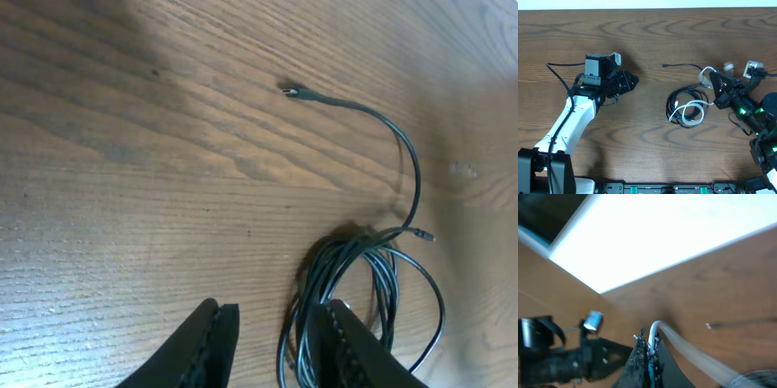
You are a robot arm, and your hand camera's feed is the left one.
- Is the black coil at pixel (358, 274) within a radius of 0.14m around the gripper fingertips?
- Nope.
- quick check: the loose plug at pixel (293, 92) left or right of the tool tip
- Right.
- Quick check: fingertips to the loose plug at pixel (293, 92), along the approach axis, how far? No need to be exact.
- 19cm.
